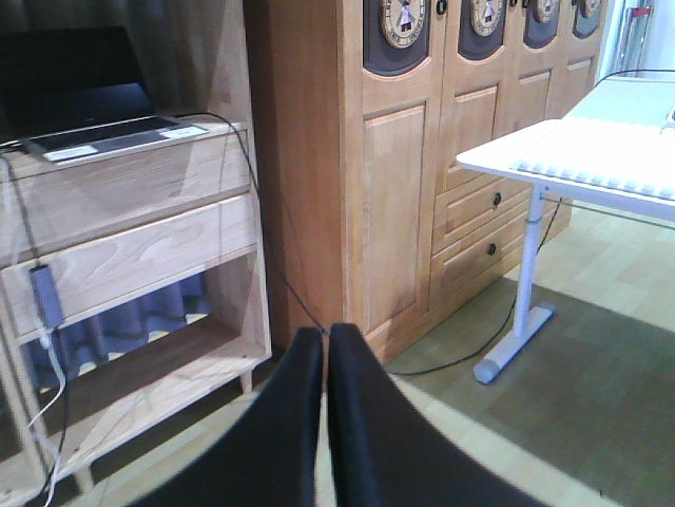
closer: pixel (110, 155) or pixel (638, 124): pixel (110, 155)
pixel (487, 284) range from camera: 1.99 meters
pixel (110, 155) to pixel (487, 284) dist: 1.48 meters
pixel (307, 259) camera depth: 1.42 meters
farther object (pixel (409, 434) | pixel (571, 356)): pixel (571, 356)
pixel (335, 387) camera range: 0.09 meters
